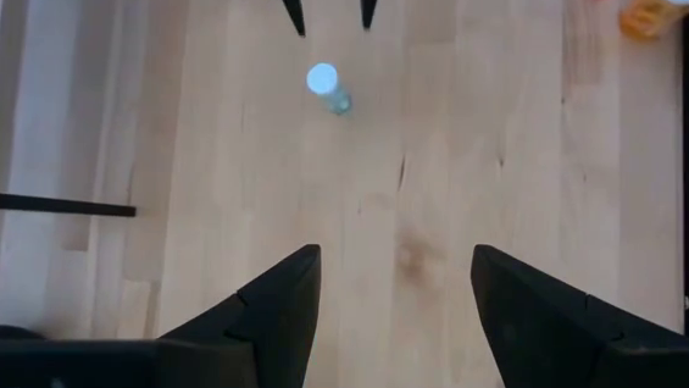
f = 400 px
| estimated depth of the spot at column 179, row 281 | 41 cm |
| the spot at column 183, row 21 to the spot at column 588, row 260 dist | 47 cm |
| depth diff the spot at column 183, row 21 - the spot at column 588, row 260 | 11 cm |
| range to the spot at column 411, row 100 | 37 cm |
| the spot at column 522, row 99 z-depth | 35 cm |
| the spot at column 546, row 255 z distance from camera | 33 cm |
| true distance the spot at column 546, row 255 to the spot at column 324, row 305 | 20 cm |
